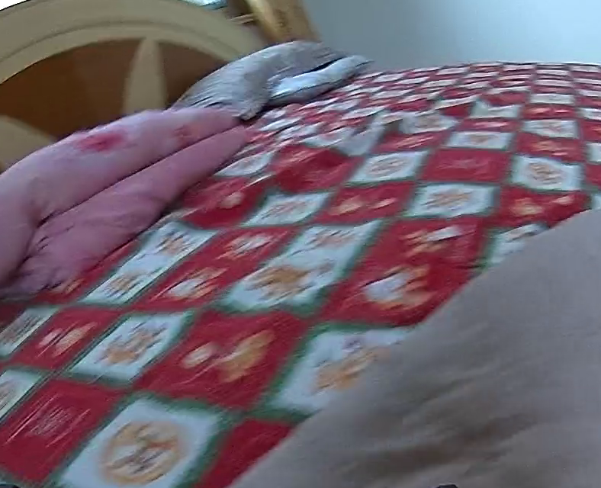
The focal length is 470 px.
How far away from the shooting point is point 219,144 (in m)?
0.813

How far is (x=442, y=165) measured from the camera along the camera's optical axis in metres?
0.543

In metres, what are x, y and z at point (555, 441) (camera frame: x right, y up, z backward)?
(0.107, -0.071, -0.158)

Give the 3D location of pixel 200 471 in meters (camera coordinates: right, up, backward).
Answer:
(-0.050, -0.116, -0.217)

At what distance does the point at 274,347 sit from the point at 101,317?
7.95 inches

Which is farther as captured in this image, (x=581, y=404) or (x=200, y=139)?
(x=200, y=139)

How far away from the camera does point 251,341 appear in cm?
31.7

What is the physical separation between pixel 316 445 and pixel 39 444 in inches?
8.24

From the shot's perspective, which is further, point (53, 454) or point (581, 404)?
point (53, 454)

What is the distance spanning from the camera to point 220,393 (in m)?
0.273

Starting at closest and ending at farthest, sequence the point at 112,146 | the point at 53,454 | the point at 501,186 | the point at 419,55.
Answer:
the point at 53,454 < the point at 501,186 < the point at 112,146 < the point at 419,55

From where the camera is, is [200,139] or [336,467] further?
[200,139]

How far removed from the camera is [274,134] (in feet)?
3.058

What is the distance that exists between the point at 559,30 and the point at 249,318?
2.208 m

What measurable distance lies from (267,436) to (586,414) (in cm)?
16.2

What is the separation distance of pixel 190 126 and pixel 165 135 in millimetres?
68

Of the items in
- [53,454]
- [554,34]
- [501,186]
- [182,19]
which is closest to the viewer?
[53,454]

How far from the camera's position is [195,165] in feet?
2.423

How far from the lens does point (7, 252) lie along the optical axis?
50.7 cm

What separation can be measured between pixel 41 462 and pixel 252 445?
0.477 ft

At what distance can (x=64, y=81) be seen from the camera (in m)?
1.079

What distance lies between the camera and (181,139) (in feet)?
2.461

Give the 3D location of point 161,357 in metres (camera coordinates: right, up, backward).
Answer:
(-0.102, -0.082, -0.326)
